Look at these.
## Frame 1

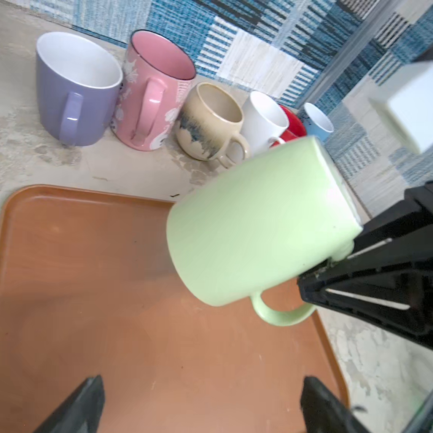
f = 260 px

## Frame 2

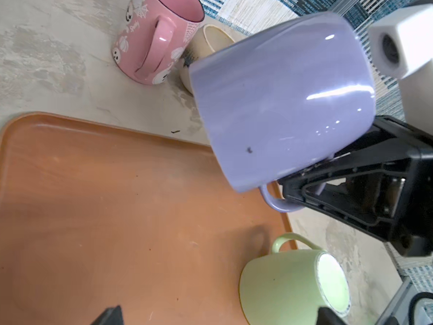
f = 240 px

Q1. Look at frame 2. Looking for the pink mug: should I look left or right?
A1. left

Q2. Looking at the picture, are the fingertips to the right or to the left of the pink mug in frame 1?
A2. right

